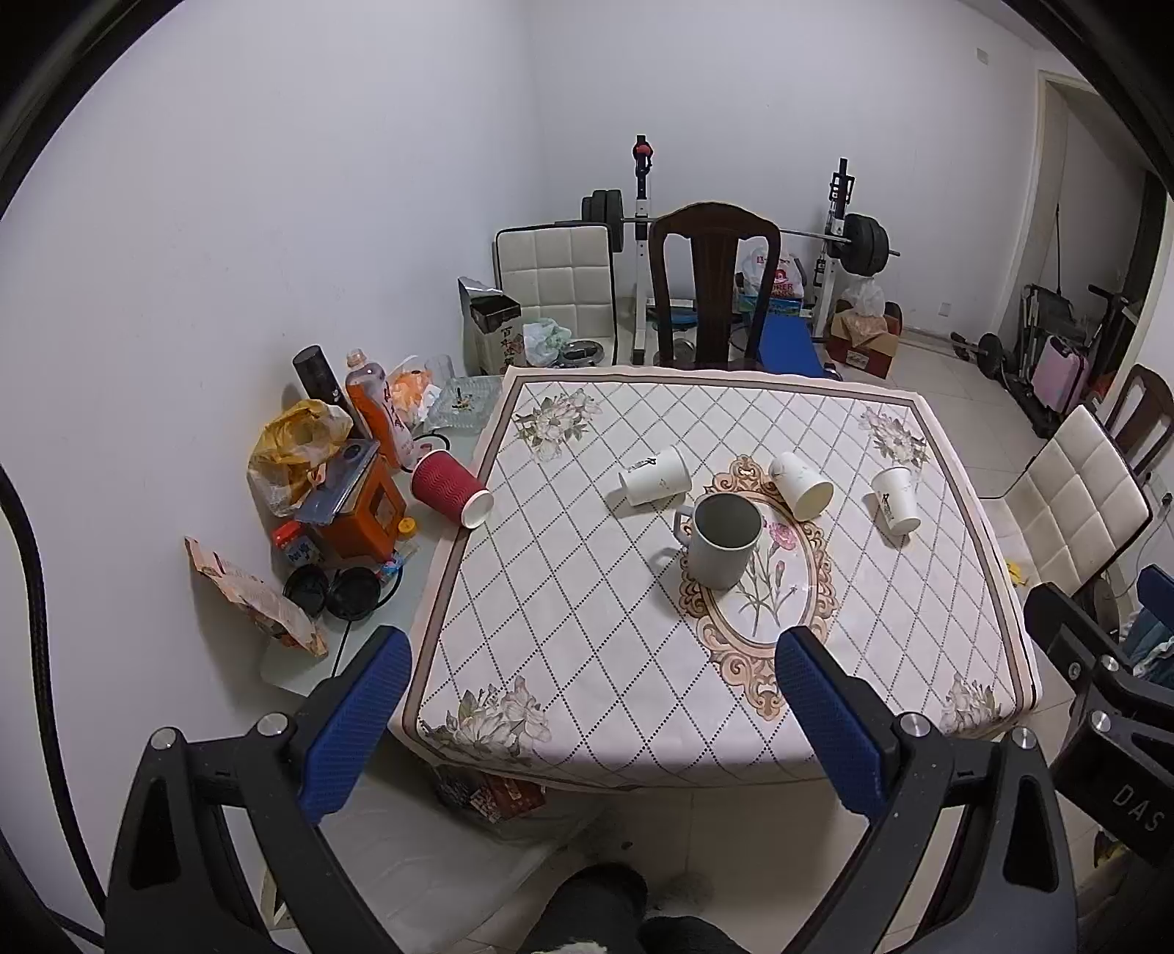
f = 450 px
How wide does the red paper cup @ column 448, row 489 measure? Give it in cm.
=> I'd estimate 7.4 centimeters.
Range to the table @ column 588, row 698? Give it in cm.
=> I'd say 47.4 centimeters.
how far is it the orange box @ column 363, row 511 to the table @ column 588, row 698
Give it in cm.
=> ~38.0 centimeters
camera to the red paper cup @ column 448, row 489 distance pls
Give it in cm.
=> Roughly 61.2 centimeters from the viewpoint.
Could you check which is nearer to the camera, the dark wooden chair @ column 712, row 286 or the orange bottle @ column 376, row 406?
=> The orange bottle is nearer the lens.
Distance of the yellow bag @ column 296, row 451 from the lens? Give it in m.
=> About 0.554 meters from the camera.
